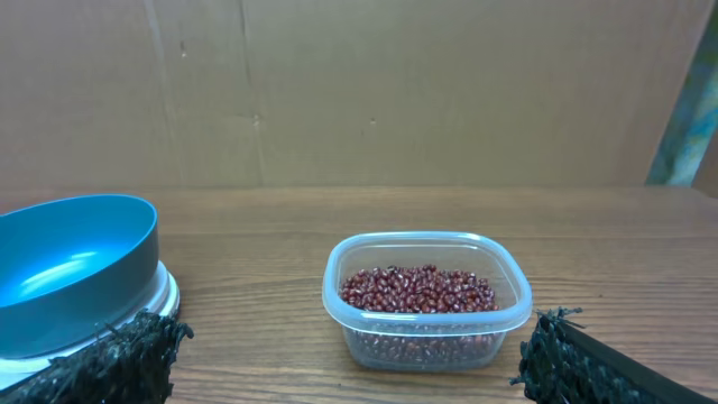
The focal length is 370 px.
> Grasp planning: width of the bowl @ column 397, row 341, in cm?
Roughly 15.2 centimeters.
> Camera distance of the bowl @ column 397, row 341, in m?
About 0.264 meters from the camera.
